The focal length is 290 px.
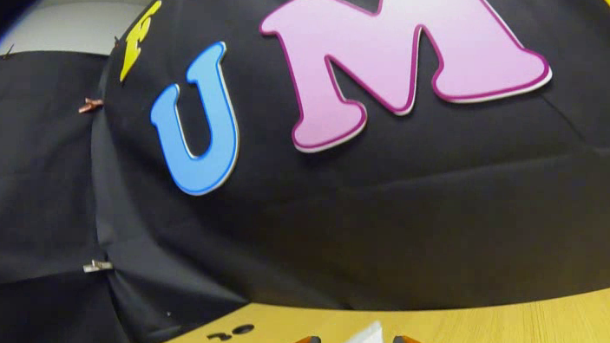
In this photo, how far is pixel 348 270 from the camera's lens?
43.8 centimetres

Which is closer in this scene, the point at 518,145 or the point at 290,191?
the point at 518,145

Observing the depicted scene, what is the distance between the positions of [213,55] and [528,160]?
1.863ft

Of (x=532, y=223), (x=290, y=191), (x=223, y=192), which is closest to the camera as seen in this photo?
(x=532, y=223)

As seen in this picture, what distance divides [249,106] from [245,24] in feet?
0.632

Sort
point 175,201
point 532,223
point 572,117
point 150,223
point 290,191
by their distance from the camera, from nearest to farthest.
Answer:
point 572,117, point 532,223, point 290,191, point 175,201, point 150,223

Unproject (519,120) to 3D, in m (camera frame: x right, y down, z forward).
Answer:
(0.239, -0.079, 0.248)

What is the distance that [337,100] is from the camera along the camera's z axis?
1.215 feet

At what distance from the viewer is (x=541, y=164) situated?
0.786 feet

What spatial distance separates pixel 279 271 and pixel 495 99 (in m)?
0.516

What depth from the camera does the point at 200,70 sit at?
525 millimetres

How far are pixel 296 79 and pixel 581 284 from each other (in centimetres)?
54.7

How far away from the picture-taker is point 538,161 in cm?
24.1

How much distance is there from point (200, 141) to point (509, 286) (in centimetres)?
62.4

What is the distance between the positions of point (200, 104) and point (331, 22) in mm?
313

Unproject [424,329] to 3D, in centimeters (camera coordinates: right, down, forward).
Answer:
(17.0, 26.0, 31.8)

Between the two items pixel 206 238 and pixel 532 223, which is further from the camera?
pixel 206 238

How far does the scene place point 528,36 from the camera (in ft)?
0.713

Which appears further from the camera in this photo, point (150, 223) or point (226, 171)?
point (150, 223)

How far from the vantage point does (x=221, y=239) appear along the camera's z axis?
595mm

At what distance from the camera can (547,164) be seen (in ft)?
0.768

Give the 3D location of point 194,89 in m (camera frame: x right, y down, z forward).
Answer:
(-0.238, -0.204, 0.541)

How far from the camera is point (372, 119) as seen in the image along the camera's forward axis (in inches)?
13.77
